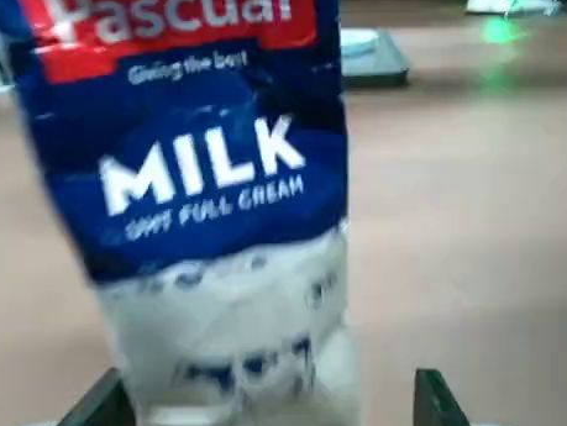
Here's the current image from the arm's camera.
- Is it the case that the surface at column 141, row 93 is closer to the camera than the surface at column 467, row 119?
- yes
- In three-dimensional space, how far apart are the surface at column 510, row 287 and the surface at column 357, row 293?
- approx 9 cm
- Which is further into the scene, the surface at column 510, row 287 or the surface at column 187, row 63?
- The surface at column 510, row 287.
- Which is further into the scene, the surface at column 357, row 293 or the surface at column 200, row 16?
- The surface at column 357, row 293 is farther.
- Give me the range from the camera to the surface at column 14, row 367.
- It's about 24 cm away.
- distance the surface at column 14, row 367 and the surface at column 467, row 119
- Close to 46 cm.
